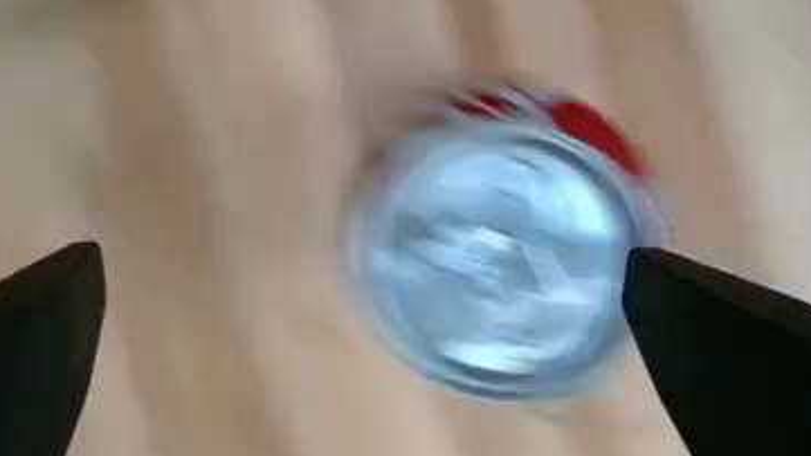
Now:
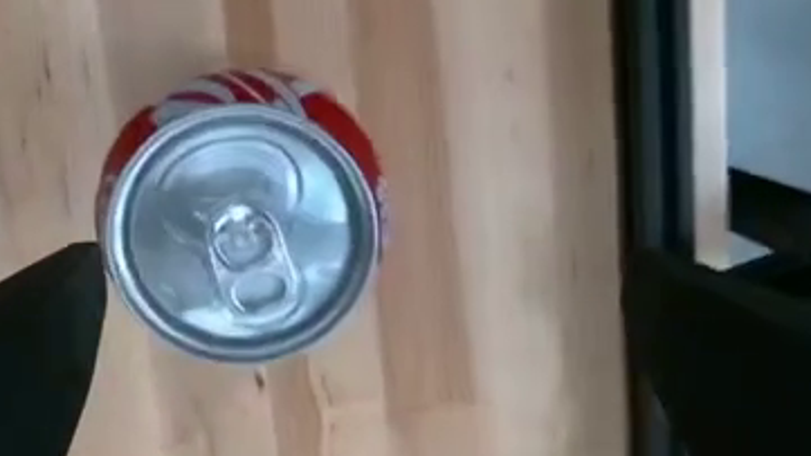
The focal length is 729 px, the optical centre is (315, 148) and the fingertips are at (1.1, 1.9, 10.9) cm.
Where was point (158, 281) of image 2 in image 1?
[420, 319]
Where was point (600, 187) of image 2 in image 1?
out of view
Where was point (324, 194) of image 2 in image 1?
[582, 209]
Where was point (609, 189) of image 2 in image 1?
out of view
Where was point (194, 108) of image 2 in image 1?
[433, 137]
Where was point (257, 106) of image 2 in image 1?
[499, 125]
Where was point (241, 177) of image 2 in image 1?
[492, 201]
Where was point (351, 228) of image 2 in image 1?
[615, 241]
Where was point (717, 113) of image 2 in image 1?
out of view
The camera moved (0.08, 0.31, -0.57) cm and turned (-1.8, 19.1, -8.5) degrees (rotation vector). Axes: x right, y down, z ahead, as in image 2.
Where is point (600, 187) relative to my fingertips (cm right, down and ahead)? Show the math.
Same point in image 1: out of view, so can't triangulate
Estimated depth: about 27.6 cm
Right of the camera = (x - centre x) * depth / focal length = (600 - 315) * 27.6 / 729 = 10.8 cm
Down from the camera = (y - centre y) * depth / focal length = (187 - 148) * 27.6 / 729 = 1.5 cm
From the fingertips = (right, down, depth) - fingertips = (10.8, 1.5, 27.6) - (1.1, 1.9, 10.9) = (9.7, -0.4, 16.7) cm
Between the fingers? no
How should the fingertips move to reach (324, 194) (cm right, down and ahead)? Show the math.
Same point in image 1: (582, 209)
Lens distortion: small
With the camera's turn undone = (582, 209) rotated by (1.8, -19.1, 8.5) degrees = (319, 202)
Disparity in y = 202 - 194 = 8 px, too small to triangulate
Estimated depth: about 14.5 cm
Right of the camera = (x - centre x) * depth / focal length = (324 - 315) * 14.5 / 729 = 0.2 cm
Down from the camera = (y - centre y) * depth / focal length = (194 - 148) * 14.5 / 729 = 0.9 cm
From the fingertips = (right, down, depth) - fingertips = (0.2, 0.9, 14.5) - (1.1, 1.9, 10.9) = (-0.9, -1.0, 3.6) cm
Between the fingers? no
